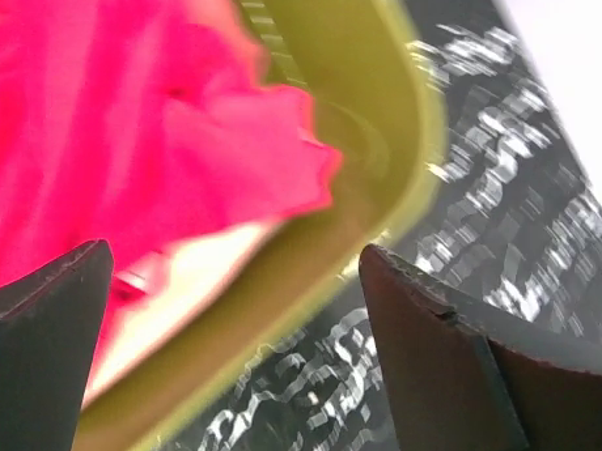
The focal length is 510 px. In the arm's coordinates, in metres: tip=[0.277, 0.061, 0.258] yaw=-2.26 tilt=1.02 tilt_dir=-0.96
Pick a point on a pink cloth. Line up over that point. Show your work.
Pink cloth: pixel (46, 115)
Spot straight below the gripper: (148, 254)
Gap right in the picture ~ -0.050 m
Gap up in the picture ~ 0.057 m
Picture right, in the arm's axes = (cos(yaw), sin(yaw)) = (cos(-2.26), sin(-2.26)) = (-0.636, -0.772)
Picture up, in the arm's axes = (-sin(yaw), cos(yaw)) = (0.772, -0.636)
Move = gap right * picture right + gap up * picture up = -0.050 * (-0.636, -0.772) + 0.057 * (0.772, -0.636) = (0.076, 0.002) m
Target = tip + move = (0.277, 0.061) + (0.076, 0.002) = (0.353, 0.063) m
Distance to move = sqrt(0.076**2 + 0.002**2) = 0.076 m
Lined up already (within 0.02 m)? 0.076 >= 0.02, so no
